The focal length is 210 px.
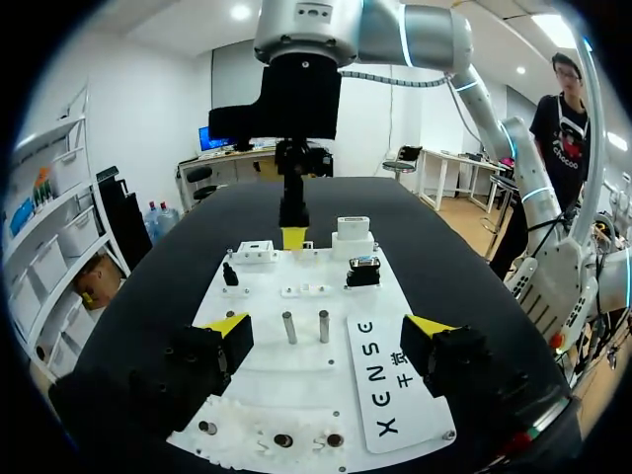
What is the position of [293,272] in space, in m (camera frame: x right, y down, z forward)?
(-0.044, 0.042, 0.281)

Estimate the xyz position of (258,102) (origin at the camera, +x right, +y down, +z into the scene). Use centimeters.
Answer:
(-5.1, -10.6, 12.7)

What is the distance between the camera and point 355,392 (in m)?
0.136

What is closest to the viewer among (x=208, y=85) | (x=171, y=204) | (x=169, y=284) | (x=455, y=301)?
(x=455, y=301)

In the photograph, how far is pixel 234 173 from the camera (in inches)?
103.58

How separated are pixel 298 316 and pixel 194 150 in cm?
317.0

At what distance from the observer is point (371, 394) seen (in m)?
0.133

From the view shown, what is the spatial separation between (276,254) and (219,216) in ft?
0.875

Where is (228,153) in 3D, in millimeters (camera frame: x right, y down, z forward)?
(-1218, -1101, 2244)

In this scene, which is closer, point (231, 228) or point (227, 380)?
point (227, 380)

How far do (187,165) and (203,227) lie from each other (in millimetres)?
2434

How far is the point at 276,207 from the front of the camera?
1.677 feet

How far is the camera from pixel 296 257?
0.311m

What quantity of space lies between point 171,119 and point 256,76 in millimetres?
1434

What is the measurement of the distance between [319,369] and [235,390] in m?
0.078

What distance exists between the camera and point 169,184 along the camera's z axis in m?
1.965

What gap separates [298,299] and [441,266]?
0.222m

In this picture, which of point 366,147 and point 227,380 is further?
point 366,147

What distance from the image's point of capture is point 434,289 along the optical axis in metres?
0.246

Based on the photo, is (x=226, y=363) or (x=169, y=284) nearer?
(x=226, y=363)

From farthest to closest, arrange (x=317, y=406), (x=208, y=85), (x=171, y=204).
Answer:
(x=208, y=85) > (x=171, y=204) > (x=317, y=406)

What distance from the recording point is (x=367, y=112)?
245.0 cm

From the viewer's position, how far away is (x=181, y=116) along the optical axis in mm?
1881
